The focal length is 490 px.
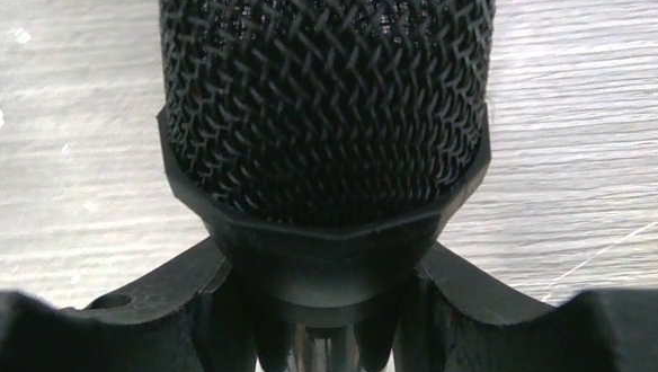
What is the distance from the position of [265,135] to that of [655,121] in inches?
5.19

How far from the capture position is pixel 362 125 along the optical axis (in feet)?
0.222

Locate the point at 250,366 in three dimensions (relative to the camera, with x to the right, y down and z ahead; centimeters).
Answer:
(-1.8, 4.1, 11.2)

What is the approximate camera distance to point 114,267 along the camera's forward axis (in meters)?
0.174

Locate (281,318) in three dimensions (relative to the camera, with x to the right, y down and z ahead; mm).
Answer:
(-9, 26, 98)

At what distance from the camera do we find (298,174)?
71 millimetres

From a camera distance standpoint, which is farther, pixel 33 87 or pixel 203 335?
pixel 33 87

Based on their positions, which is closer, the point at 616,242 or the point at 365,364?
the point at 365,364

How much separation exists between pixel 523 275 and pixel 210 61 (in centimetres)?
14.7

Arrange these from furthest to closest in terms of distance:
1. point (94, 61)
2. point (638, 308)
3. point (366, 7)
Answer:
point (94, 61) > point (366, 7) > point (638, 308)

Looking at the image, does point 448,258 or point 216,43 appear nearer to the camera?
point 216,43

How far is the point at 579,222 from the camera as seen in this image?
163 mm

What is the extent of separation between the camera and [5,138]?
149 millimetres

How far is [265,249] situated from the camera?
78mm

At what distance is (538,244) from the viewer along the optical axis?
0.548ft

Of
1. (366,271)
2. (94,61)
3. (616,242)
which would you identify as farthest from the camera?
(616,242)

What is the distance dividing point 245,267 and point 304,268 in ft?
0.036

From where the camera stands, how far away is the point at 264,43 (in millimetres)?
63

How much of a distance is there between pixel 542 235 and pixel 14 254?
18.2 centimetres

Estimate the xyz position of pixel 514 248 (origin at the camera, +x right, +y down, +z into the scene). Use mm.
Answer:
(64, 21, 168)

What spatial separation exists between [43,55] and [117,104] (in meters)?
0.023

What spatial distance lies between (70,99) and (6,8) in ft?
0.093

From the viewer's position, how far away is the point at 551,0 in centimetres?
12.6
